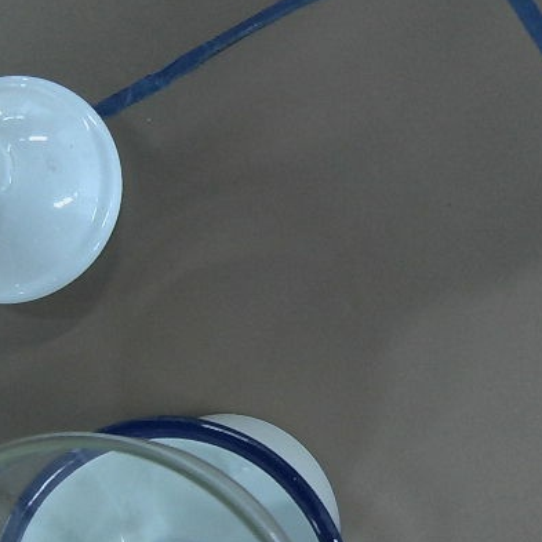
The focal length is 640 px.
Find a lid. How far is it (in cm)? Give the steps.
Position in the image: (13, 177)
Opposite edges: (11, 76), (11, 302)
Apparent span = 302 - 76 = 226 px
Physical span ≈ 10.0 cm
Distance = focal length × physical span / apparent span = 640 × 10.0 / 226 = 28.3 cm
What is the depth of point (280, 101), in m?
0.290
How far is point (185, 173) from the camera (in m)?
0.291
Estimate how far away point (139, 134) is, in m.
0.296
